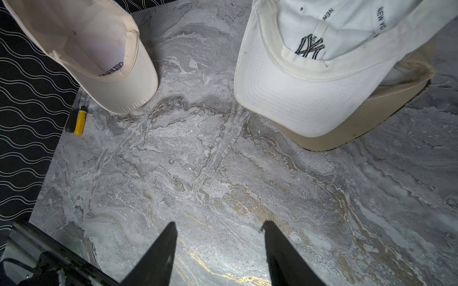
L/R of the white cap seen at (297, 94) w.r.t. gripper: Right
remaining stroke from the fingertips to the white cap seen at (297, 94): 191 mm
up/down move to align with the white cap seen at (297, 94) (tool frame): Up: 36 mm
